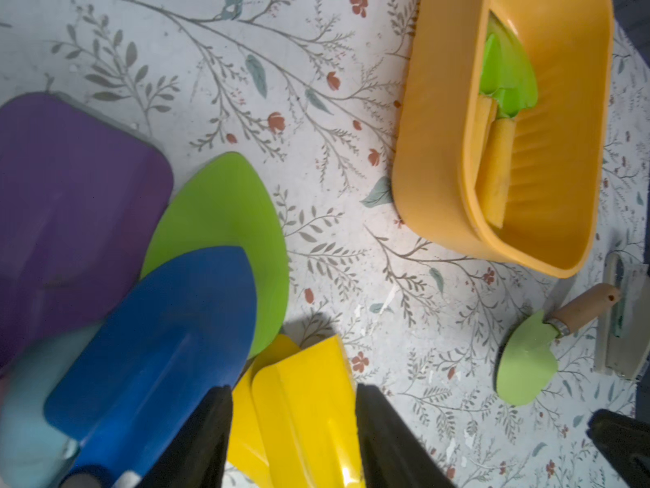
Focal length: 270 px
> If we only count the gripper's forward direction, how far is the shallow yellow-orange plastic storage box at (544, 237) from the fingertips? Answer in a sentence.
Counting only the direction the gripper points, the shallow yellow-orange plastic storage box at (544, 237) is ahead of the jaw tips by 13.7 centimeters.
> side-to-side offset of the shallow yellow-orange plastic storage box at (544, 237) from fingertips
Answer in a sentence.
The horizontal offset in the image from the tool tip to the shallow yellow-orange plastic storage box at (544, 237) is 20.7 centimeters right.
